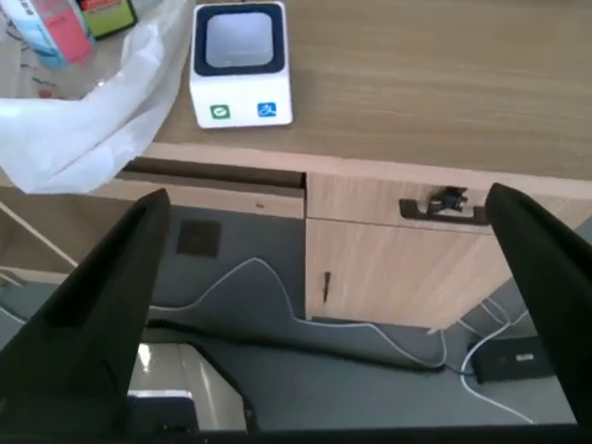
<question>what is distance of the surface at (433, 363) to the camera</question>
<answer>97.4 cm</answer>
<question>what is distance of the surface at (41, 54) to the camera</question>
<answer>42.9 cm</answer>
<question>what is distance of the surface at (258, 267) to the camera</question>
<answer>106.6 cm</answer>
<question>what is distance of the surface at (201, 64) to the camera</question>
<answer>36.9 cm</answer>
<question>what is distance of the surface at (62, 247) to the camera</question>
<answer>79.8 cm</answer>
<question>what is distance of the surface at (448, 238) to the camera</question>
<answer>54.8 cm</answer>
